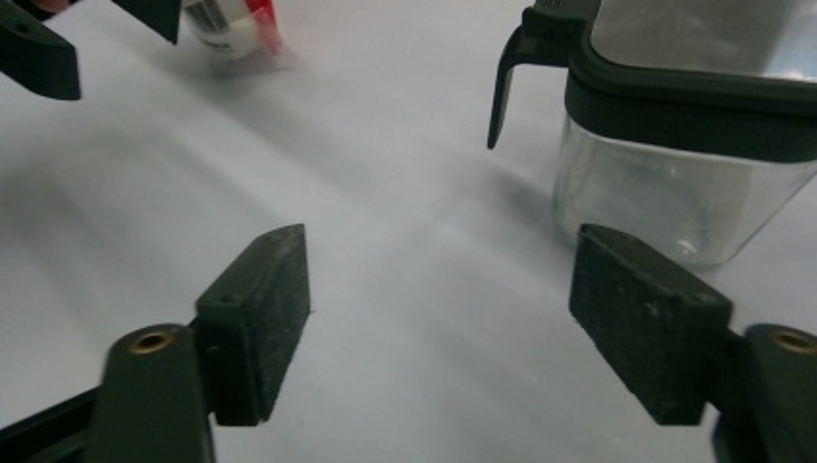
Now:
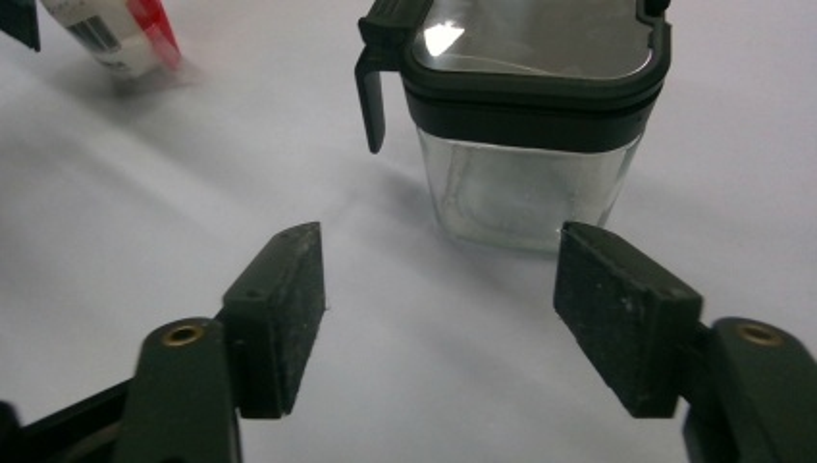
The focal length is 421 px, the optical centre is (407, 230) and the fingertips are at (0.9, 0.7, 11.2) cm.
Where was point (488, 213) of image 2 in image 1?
[607, 218]
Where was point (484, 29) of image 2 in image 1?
[671, 25]
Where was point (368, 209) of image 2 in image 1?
[477, 205]
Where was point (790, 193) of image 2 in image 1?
out of view
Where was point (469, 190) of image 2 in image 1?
[588, 192]
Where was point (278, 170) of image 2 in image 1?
[380, 160]
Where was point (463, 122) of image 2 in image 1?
[623, 118]
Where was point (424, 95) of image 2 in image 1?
[592, 86]
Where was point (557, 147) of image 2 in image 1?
[730, 153]
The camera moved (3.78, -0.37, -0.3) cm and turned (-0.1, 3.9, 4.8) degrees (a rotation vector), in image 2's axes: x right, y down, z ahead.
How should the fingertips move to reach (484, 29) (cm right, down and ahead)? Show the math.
In image 1: (671, 25)
Lens distortion: small
With the camera's turn undone = (671, 25) rotated by (0.1, -3.9, -4.8) degrees = (616, 12)
Parallax in x = 616 - 484 = 132 px
Pixels from centre = 616 - 407 = 209 px
Depth = (focal length * move right - pixels from centre * move ahead) / parallax = (421 * 3.78 - 209 * (-0.3)) / 132 = (1591.38 - (-62.7)) / 132 = 1654.08 / 132 = 12.5 cm
Right of the camera = (x - centre x) * depth / focal length = (484 - 407) * 12.5 / 421 = 2.3 cm
Down from the camera = (y - centre y) * depth / focal length = (29 - 230) * 12.5 / 421 = -6.0 cm
Offset = (right, down, depth) - fingertips = (2.3, -6.0, 12.5) - (0.9, 0.7, 11.2) = (1.4, -6.7, 1.3) cm
Would closing now pinch that exact spot? no
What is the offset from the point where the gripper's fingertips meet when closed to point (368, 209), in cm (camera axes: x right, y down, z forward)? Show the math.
In image 1: (477, 205)
Lens distortion: small
With the camera's turn undone = (477, 205) rotated by (0.1, -3.9, -4.8) degrees = (446, 200)
Parallax in x = 446 - 368 = 78 px
Pixels from centre = 446 - 407 = 39 px
Depth = (focal length * move right - pixels from centre * move ahead) / parallax = (421 * 3.78 - 39 * (-0.3)) / 78 = (1591.38 - (-11.7)) / 78 = 1603.08 / 78 = 20.6 cm
Right of the camera = (x - centre x) * depth / focal length = (368 - 407) * 20.6 / 421 = -1.9 cm
Down from the camera = (y - centre y) * depth / focal length = (209 - 230) * 20.6 / 421 = -1.0 cm
Offset = (right, down, depth) - fingertips = (-1.9, -1.0, 20.6) - (0.9, 0.7, 11.2) = (-2.8, -1.7, 9.4) cm
Would closing now pinch that exact spot? no
